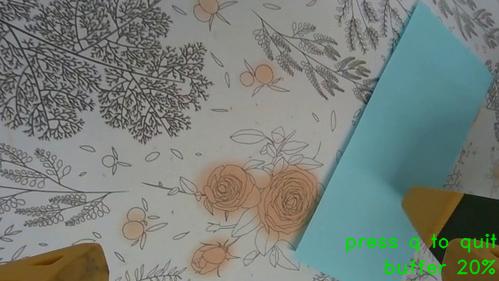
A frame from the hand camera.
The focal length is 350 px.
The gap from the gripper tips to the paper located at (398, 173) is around 182 mm.
